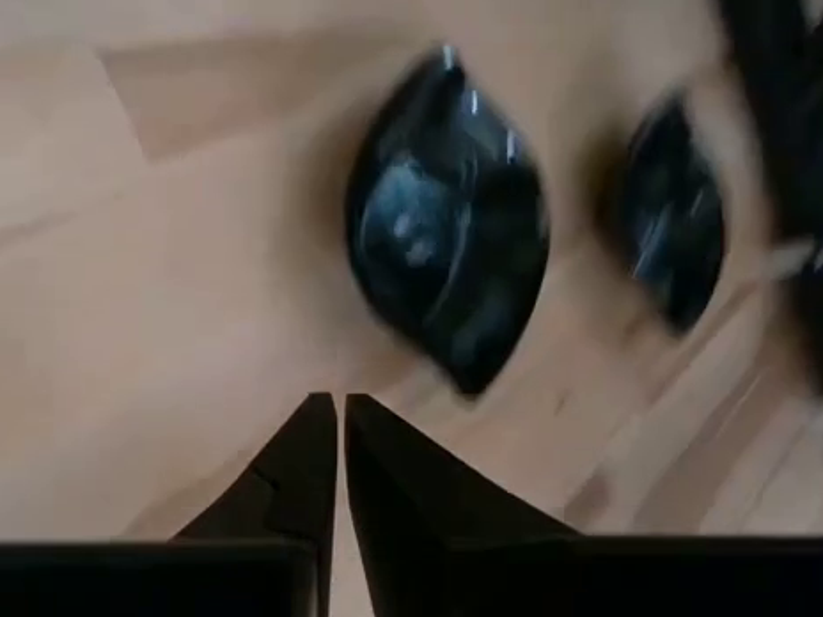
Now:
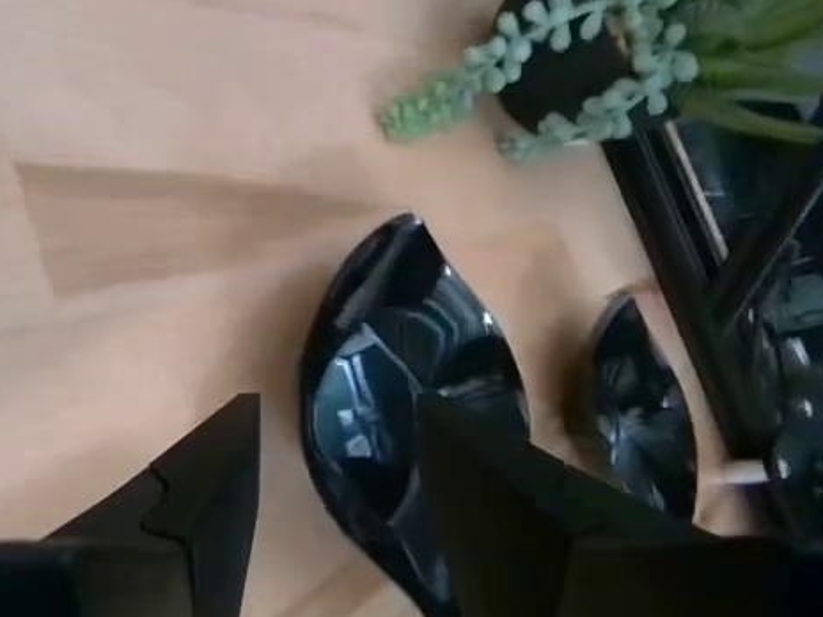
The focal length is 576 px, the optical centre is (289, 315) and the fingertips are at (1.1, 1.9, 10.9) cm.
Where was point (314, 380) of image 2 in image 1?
[360, 205]
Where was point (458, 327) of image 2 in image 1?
[478, 164]
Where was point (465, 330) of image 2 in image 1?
[484, 167]
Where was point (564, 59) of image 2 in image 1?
out of view
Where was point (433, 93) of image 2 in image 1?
out of view
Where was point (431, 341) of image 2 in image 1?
[457, 173]
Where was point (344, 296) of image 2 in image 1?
[380, 138]
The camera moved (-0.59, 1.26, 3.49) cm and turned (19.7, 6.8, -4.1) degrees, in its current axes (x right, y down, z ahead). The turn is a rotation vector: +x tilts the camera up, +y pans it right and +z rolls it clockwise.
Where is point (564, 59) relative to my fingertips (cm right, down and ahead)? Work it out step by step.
Match in image 1: out of view, so can't triangulate
Depth by eye ≈ 22.9 cm
Right of the camera ≈ 11.1 cm
Down from the camera ≈ -10.3 cm
From the fingertips = (right, down, depth) - fingertips = (11.1, -10.3, 22.9) - (1.1, 1.9, 10.9) = (10.0, -12.2, 12.0) cm
Would the fingertips close on that exact spot? no
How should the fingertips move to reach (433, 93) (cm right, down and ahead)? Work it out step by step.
Match in image 1: out of view, so can't triangulate
Depth by eye ≈ 21.6 cm
Right of the camera = (x - centre x) * depth / focal length = (433 - 289) * 21.6 / 576 = 5.4 cm
Down from the camera = (y - centre y) * depth / focal length = (93 - 315) * 21.6 / 576 = -8.3 cm
From the fingertips = (right, down, depth) - fingertips = (5.4, -8.3, 21.6) - (1.1, 1.9, 10.9) = (4.3, -10.2, 10.7) cm
Would the fingertips close on that exact spot? no
